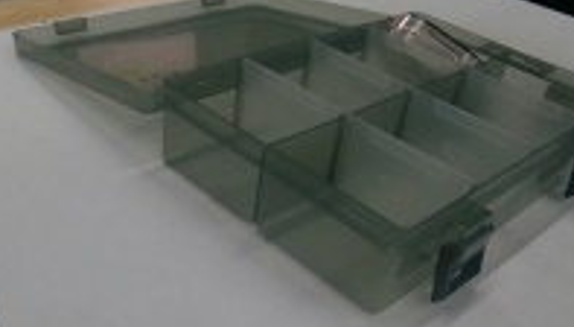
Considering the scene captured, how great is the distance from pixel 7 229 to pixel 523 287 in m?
0.206

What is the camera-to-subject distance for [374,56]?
1.225 feet

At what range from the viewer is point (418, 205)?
10.07 inches

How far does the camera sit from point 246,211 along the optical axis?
262 mm

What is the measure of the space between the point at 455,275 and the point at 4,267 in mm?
167

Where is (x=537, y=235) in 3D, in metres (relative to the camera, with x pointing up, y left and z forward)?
(-0.033, -0.112, 0.292)

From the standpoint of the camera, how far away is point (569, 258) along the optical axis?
28.1 centimetres

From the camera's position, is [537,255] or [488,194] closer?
[488,194]

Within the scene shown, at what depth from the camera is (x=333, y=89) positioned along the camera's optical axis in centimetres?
33.1

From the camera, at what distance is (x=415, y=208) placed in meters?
0.257

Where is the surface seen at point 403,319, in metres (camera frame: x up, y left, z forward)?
(-0.057, -0.042, 0.232)

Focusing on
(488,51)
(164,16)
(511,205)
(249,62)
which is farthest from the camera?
(164,16)

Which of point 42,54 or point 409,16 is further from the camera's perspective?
point 409,16

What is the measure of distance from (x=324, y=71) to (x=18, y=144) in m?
0.156

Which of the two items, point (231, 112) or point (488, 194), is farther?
point (231, 112)

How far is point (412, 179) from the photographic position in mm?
255

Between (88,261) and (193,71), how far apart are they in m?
0.099

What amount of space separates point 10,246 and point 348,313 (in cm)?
12.9

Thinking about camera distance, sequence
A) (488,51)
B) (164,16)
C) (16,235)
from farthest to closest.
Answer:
(164,16), (488,51), (16,235)

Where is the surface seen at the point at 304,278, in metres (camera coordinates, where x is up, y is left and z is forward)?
(-0.044, -0.006, 0.241)

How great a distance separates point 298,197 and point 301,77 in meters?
0.121

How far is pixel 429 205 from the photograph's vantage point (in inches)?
9.94

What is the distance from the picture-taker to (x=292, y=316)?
0.223 metres
